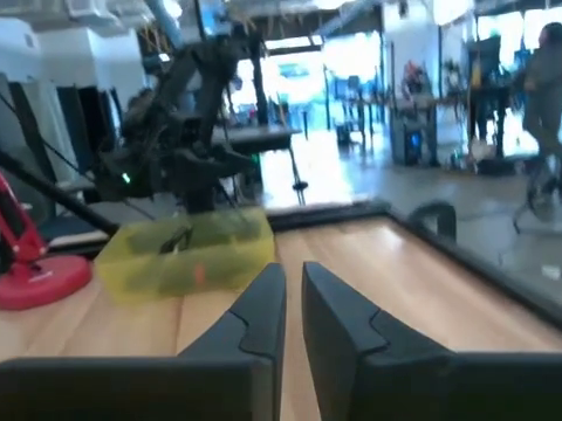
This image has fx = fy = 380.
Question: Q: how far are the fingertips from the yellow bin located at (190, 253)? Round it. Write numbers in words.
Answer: forty-three centimetres

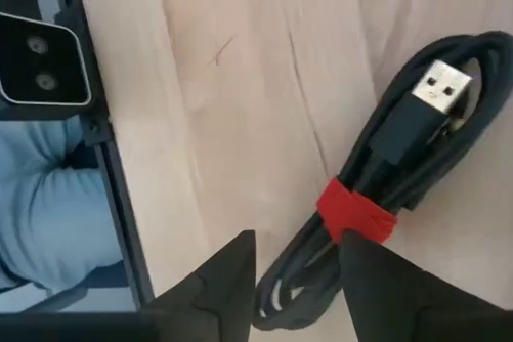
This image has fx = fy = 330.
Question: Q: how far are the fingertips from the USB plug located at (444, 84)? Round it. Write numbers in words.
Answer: seven centimetres

